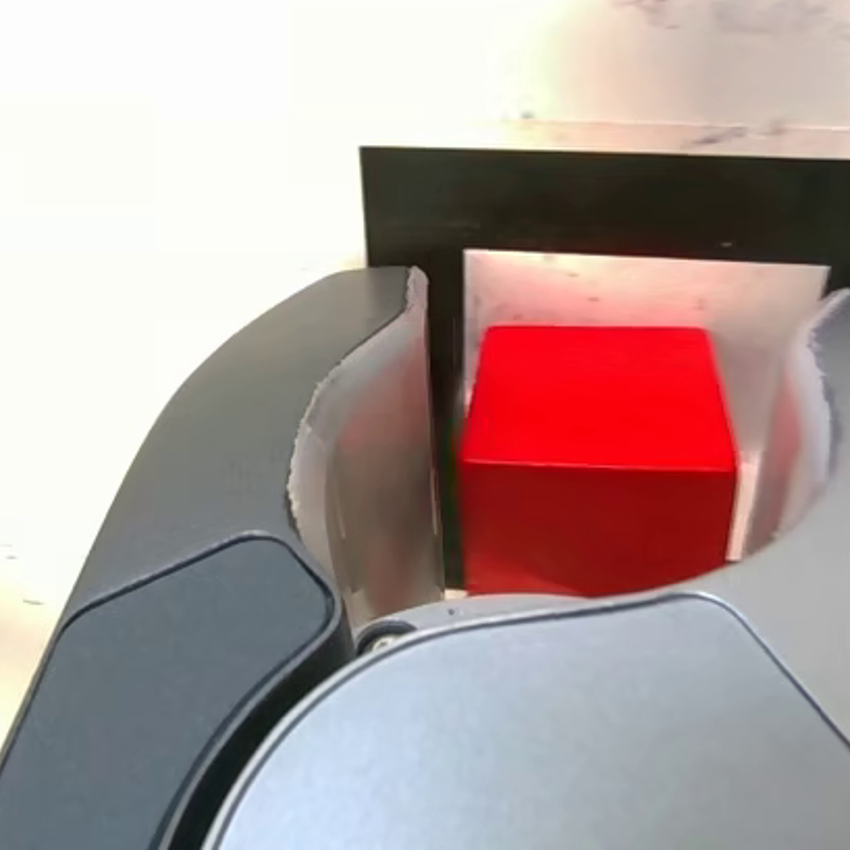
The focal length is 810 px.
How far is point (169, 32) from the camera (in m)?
0.134
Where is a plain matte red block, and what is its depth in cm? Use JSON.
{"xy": [599, 449], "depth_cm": 11.8}
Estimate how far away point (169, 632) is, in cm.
6.7
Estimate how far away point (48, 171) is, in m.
0.151
